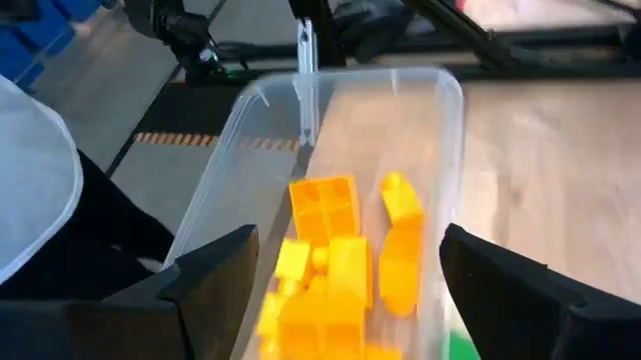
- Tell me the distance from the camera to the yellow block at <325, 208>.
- Approximately 13.1 inches.
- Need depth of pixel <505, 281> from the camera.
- It's about 2.9 inches away.
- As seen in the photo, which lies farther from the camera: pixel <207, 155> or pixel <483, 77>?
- Pixel <207, 155>, I'd say.
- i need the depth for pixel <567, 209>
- 12.0 inches.
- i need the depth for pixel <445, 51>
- Estimated at 16.5 inches.
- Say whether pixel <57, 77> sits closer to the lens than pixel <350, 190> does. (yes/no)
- no
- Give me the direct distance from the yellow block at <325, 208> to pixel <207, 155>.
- The distance is about 58.7 inches.
